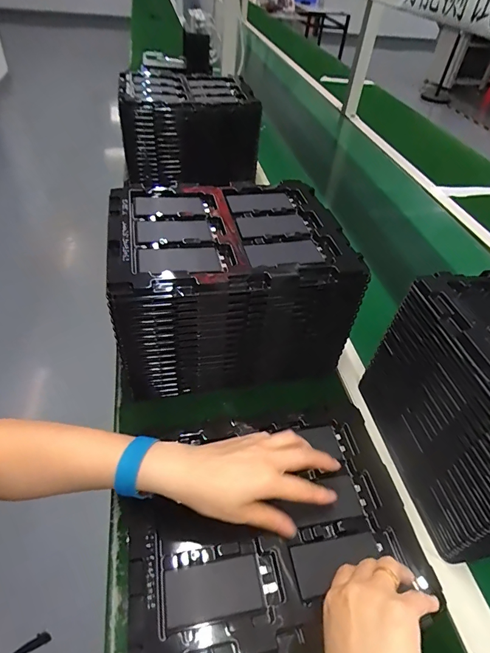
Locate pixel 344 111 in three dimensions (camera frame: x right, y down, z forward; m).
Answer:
(0.341, -0.738, 1.327)

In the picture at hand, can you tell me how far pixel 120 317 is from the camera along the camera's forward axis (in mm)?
383

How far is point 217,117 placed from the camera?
74.4 centimetres

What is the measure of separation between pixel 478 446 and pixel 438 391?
0.059m

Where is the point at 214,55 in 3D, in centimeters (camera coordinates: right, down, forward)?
(-9.3, -84.1, 120.1)

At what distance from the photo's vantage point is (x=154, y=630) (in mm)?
311

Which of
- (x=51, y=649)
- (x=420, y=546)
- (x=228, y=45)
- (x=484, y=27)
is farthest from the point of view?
(x=228, y=45)

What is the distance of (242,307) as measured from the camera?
15.99 inches

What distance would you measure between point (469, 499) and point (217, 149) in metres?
0.720

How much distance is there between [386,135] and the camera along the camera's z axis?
1.548 metres

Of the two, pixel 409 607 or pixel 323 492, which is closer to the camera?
pixel 409 607

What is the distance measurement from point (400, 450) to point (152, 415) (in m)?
0.299

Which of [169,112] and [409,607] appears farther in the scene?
[169,112]

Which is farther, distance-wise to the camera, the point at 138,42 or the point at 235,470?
the point at 138,42

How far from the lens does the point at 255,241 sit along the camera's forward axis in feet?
1.474

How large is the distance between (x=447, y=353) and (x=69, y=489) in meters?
0.376

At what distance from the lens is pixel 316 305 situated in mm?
432

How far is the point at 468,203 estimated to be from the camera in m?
0.954

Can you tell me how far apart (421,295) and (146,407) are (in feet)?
1.121

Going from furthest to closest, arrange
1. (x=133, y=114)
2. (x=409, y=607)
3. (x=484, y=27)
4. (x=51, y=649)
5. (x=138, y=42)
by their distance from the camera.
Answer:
(x=138, y=42) → (x=133, y=114) → (x=51, y=649) → (x=484, y=27) → (x=409, y=607)

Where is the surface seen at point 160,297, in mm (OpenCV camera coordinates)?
(-82, -29, 379)

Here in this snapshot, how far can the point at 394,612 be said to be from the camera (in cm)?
25.2

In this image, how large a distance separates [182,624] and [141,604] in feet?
0.126
